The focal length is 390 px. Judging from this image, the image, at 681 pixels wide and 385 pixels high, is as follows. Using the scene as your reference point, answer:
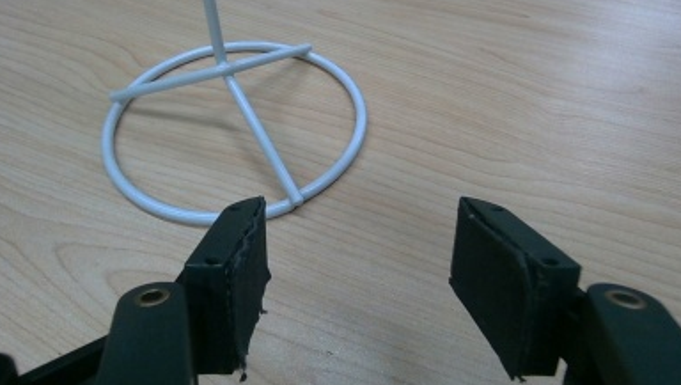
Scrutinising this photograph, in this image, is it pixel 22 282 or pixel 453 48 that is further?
pixel 453 48

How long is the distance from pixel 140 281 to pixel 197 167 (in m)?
0.059

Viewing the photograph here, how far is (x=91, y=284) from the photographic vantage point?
143mm

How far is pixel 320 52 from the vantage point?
24.3 cm

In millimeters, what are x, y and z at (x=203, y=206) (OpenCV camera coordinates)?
(-61, 6, 168)

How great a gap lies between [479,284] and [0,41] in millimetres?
317

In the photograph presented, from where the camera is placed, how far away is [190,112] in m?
0.205

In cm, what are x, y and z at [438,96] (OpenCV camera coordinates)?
(5.5, -5.4, 21.9)

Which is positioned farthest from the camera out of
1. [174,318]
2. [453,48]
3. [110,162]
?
[453,48]

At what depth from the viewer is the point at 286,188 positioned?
6.49 inches

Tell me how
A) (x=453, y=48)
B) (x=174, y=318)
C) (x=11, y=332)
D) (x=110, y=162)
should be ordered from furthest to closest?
(x=453, y=48), (x=110, y=162), (x=11, y=332), (x=174, y=318)

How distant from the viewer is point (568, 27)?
270 millimetres

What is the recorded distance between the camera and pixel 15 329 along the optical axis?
132mm

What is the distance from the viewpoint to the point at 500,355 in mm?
80

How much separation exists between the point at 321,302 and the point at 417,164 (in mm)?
83

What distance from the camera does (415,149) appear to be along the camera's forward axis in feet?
0.634

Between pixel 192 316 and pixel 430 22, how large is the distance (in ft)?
0.854

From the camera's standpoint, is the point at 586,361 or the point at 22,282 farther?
the point at 22,282

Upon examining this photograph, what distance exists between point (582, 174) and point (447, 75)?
0.092 metres

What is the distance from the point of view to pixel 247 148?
0.625 feet

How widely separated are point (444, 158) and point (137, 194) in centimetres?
14.3

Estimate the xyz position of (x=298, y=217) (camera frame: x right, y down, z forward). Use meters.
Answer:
(-0.018, 0.011, 0.166)
